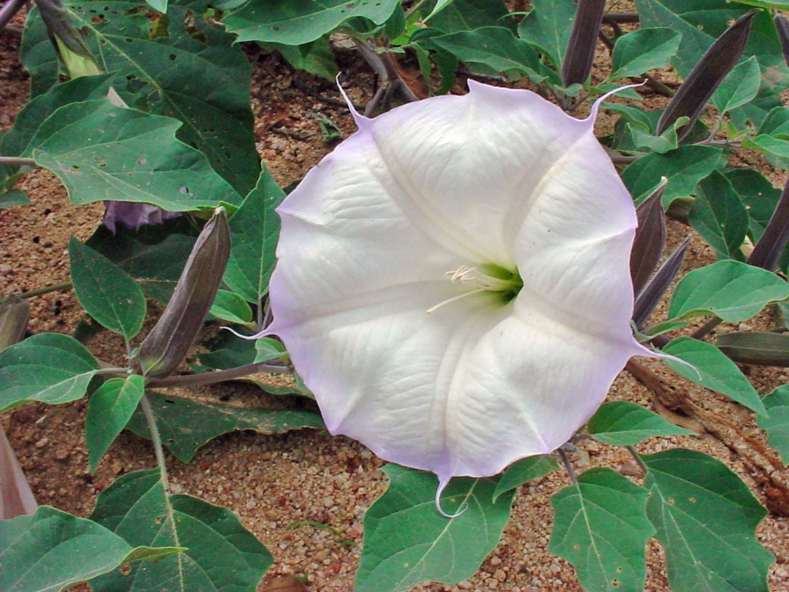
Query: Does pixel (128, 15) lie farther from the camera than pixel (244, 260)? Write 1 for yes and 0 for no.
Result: 1
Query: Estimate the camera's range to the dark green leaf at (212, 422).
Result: About 51.1 centimeters.
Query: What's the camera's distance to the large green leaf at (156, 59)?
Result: About 55.9 centimeters.
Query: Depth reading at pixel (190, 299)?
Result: About 44.0 centimeters.
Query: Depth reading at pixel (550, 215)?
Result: About 38.7 centimeters.
